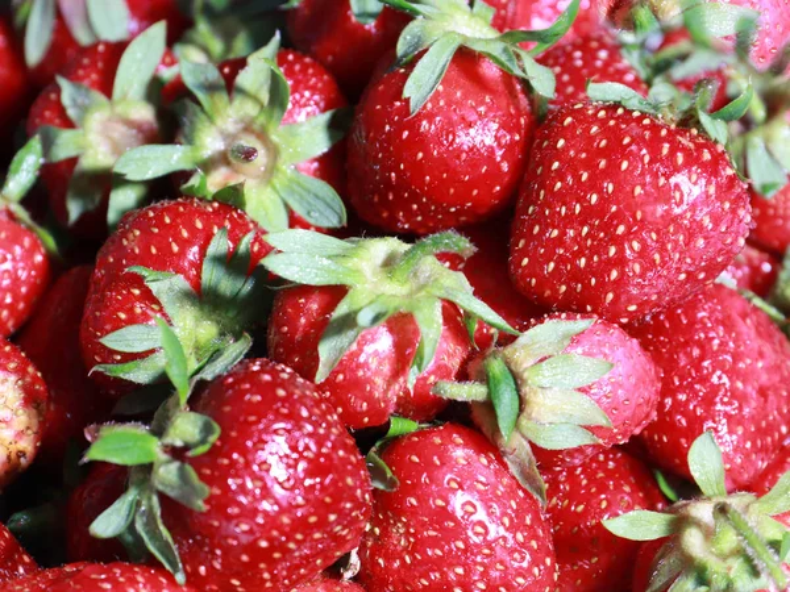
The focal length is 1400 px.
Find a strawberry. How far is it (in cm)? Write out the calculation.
Location: (371, 320)
Opposite edges: (263, 262), (466, 357)
Size in pixels = sqrt((466 - 263)^2 + (357 - 262)^2) = 224 px
Physical size ≈ 2.9 cm
Distance = focal length * physical size / size in pixels = 1400 * 2.9 / 224 = 18.1 cm
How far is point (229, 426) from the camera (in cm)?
17.0
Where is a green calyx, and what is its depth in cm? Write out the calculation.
Location: (379, 286)
Opposite edges: (263, 265), (514, 330)
Size in pixels = sqrt((514 - 263)^2 + (330 - 265)^2) = 259 px
Physical size ≈ 3.4 cm
Distance = focal length * physical size / size in pixels = 1400 * 3.4 / 259 = 18.4 cm
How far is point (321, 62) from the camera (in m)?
0.232
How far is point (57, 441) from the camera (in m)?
0.218
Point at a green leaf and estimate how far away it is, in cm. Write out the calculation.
Location: (503, 395)
Opposite edges: (494, 357), (508, 438)
Size in pixels = sqrt((508 - 494)^2 + (438 - 357)^2) = 82 px
Physical size ≈ 1.1 cm
Distance = focal length * physical size / size in pixels = 1400 * 1.1 / 82 = 18.8 cm
